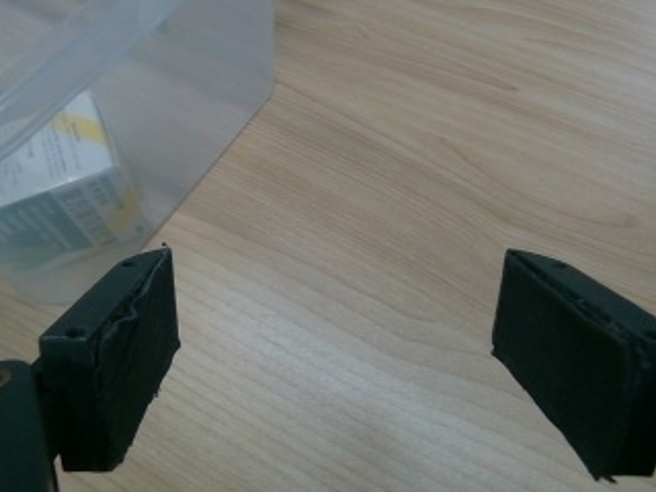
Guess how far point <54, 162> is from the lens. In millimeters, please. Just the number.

153

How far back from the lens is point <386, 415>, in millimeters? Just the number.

168

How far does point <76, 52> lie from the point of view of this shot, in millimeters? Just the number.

111

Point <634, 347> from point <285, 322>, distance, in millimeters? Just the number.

131

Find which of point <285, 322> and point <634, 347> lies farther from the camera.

point <285, 322>

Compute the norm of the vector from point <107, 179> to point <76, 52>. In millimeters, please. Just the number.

55

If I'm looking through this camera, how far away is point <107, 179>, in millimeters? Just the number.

157

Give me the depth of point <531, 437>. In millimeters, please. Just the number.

168

